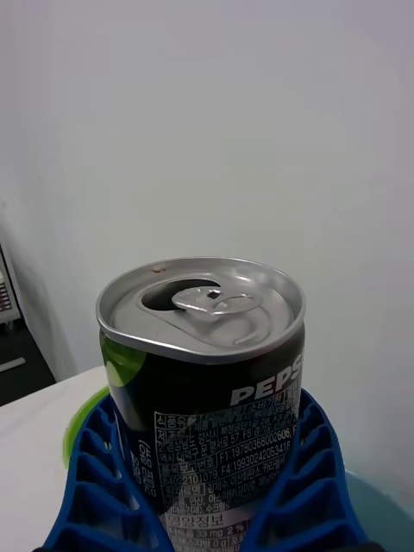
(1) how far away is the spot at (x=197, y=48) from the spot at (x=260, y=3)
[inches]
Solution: ~2.9 in
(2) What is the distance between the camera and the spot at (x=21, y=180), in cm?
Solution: ~106.1 cm
